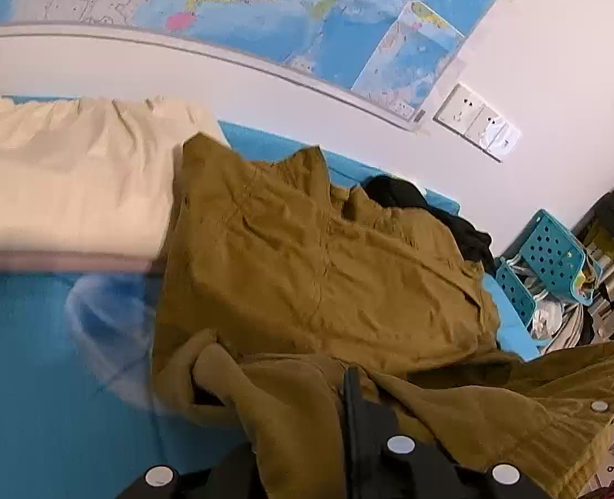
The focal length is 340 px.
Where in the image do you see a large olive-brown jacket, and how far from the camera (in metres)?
[328, 269], 0.319 metres

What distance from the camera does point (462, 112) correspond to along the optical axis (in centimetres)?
57.0

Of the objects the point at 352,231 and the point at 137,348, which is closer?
the point at 137,348

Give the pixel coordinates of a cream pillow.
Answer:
(23, 180)

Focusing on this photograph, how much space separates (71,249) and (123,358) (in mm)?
96

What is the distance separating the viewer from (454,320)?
367mm

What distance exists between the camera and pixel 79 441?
15.3 centimetres

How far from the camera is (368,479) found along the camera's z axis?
66 millimetres

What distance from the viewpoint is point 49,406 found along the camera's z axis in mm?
158

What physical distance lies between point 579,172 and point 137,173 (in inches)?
44.45

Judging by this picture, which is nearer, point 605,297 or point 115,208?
point 115,208

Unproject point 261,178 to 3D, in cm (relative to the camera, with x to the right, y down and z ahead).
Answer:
(-4.2, -6.6, 30.9)

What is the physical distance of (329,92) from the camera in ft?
1.599

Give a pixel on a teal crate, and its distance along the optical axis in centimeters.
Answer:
(549, 258), 83.1 centimeters

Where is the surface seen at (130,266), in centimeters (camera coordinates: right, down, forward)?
(-15.1, 1.1, 26.2)

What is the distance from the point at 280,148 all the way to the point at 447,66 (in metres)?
0.324

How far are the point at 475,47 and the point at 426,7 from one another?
0.128 meters

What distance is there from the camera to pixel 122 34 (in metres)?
0.330

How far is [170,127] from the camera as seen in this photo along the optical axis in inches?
12.74

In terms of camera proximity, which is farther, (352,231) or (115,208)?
(352,231)
